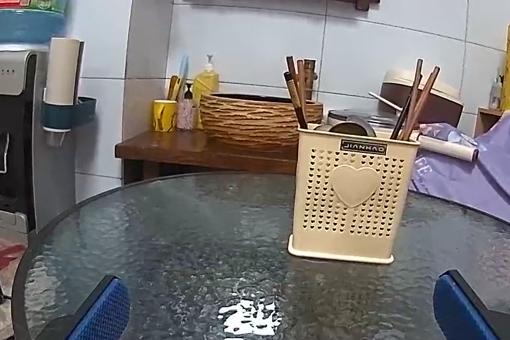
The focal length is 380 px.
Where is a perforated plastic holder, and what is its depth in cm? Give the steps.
Position in the image: (341, 197)
Opposite edges: (296, 192), (405, 203)
Span in the image = √((405 − 296)² + (203 − 192)²) = 110 px
Actual span ≈ 13.0 cm
Distance from the camera = focal length × actual span / span in the image = 380 × 13.0 / 110 = 44.9 cm
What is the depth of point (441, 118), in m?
1.209
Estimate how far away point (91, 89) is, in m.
1.013
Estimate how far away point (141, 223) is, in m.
0.497
